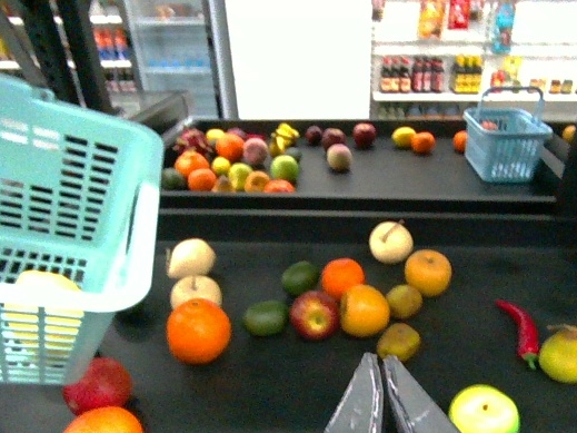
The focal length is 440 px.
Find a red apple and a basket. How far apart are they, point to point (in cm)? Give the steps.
Red apple: at (312, 314), depth ≈ 72.5 cm
Basket: at (95, 200), depth ≈ 56.8 cm
Offset across the image ≈ 31.6 cm
Depth offset = 72.5 - 56.8 = 15.7 cm
Total distance = sqrt(offset across the image^2 + depth offset^2) = sqrt(31.6^2 + 15.7^2) = 35.3 cm
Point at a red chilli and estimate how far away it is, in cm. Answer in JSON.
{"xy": [523, 326], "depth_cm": 75.5}
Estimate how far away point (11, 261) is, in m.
0.56
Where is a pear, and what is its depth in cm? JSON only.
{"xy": [566, 354], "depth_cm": 65.2}
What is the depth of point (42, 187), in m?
0.55
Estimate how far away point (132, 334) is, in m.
0.77
